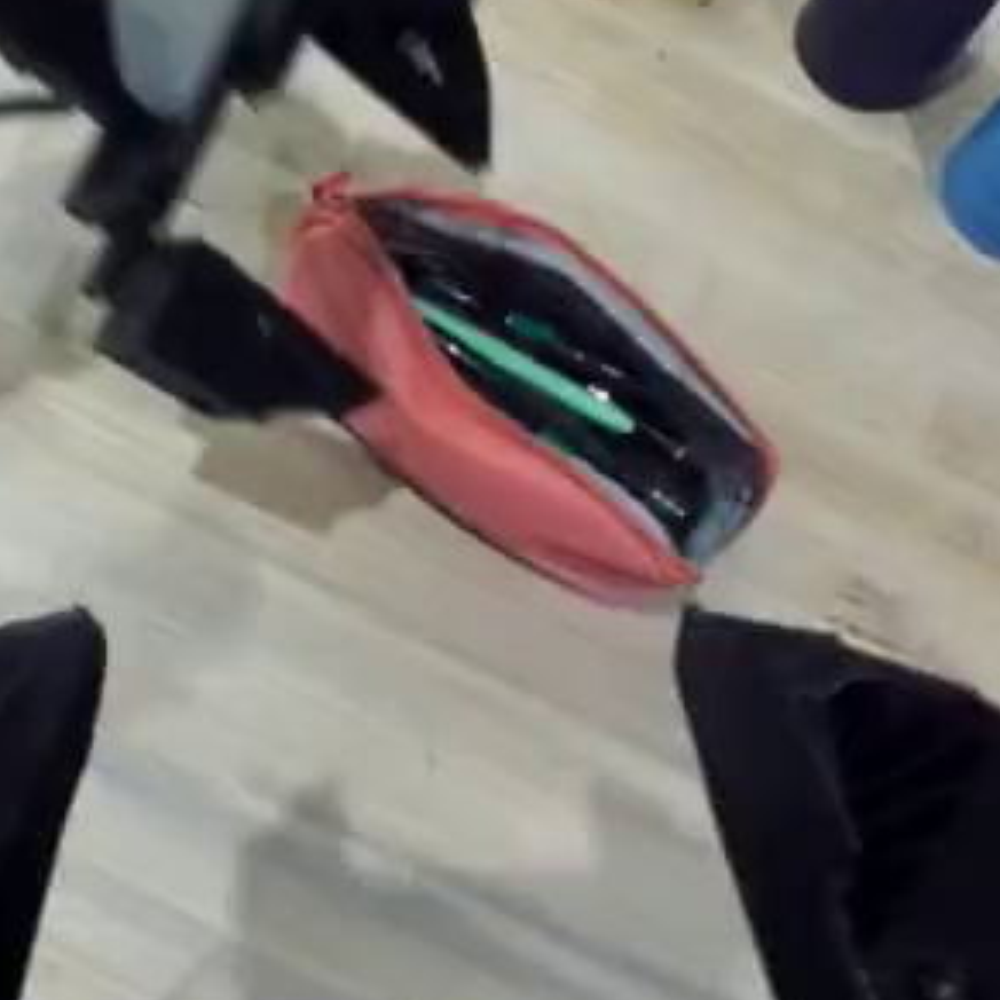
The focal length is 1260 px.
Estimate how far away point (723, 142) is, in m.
0.612
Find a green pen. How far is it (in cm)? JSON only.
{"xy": [472, 335], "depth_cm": 53.7}
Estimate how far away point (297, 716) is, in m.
0.541
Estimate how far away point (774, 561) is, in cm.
57.1
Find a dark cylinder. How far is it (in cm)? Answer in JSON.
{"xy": [898, 5], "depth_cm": 56.1}
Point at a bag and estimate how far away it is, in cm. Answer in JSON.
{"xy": [554, 420], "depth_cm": 53.8}
